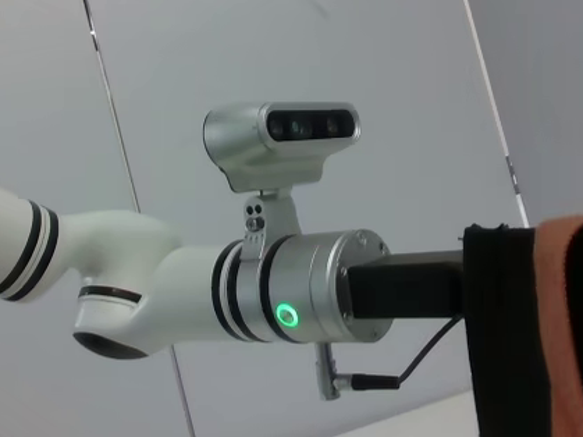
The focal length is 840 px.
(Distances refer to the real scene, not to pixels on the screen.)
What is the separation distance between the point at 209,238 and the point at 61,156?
16.7 centimetres

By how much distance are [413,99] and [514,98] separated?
0.336 ft

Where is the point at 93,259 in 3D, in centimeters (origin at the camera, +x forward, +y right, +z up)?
(55.1, -13.0, -2.7)

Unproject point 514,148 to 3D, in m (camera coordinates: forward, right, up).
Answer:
(0.920, 0.239, 0.076)

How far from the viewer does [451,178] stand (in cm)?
91.8

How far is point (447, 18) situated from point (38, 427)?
596 millimetres

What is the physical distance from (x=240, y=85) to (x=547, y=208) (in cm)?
34.4

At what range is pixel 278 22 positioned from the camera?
34.44 inches

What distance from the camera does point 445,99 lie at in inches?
36.23

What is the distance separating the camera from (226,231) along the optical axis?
0.854 metres

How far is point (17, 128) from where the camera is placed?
2.641 ft

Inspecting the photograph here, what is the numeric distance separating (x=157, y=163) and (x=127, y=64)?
0.341 feet

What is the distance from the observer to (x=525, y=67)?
0.863 meters

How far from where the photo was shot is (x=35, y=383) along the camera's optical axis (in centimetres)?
79.9

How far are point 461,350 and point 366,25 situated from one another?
14.14 inches

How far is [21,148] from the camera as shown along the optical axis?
80.6 cm

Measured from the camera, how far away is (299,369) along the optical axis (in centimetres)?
86.7

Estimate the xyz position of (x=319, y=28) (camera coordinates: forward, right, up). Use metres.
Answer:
(0.886, 0.030, 0.201)
